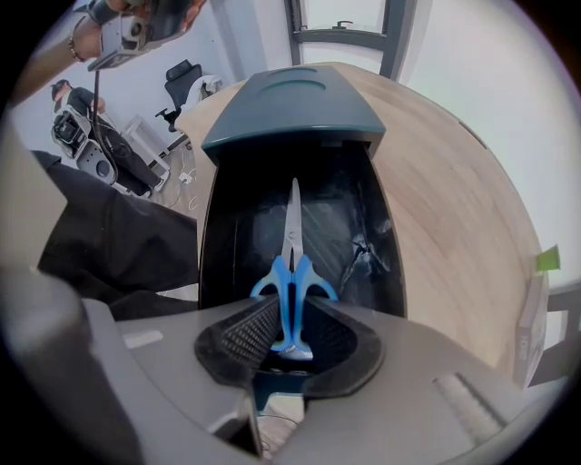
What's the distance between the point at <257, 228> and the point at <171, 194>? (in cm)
about 161.2cm
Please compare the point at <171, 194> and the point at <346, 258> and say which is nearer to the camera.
the point at <346, 258>
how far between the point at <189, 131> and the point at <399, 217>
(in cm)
about 44.8cm
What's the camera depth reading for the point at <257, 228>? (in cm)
about 14.3cm
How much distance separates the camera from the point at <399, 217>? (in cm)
about 12.3cm
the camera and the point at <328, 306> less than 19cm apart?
yes
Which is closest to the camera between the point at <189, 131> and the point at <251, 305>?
the point at <251, 305>
